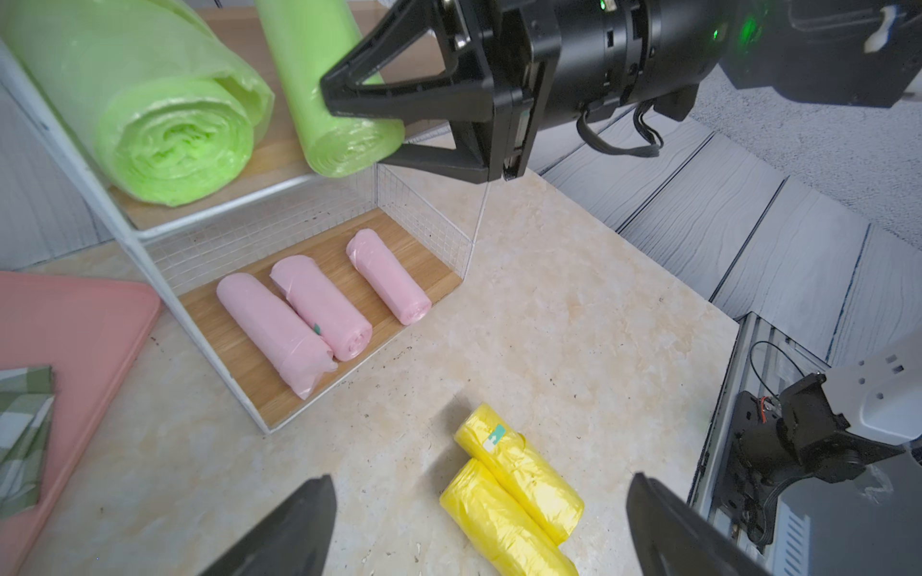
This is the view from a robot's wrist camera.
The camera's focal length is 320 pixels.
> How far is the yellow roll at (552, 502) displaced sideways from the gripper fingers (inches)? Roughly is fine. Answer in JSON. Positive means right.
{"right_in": 3}
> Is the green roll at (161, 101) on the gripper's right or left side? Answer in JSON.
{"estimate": "left"}
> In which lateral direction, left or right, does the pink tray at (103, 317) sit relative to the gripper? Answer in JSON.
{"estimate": "left"}
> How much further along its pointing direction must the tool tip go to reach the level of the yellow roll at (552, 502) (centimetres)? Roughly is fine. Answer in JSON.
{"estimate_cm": 13}
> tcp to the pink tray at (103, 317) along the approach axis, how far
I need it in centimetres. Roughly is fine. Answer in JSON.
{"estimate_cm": 23}
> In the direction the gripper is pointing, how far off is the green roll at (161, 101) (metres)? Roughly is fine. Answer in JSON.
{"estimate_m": 0.07}
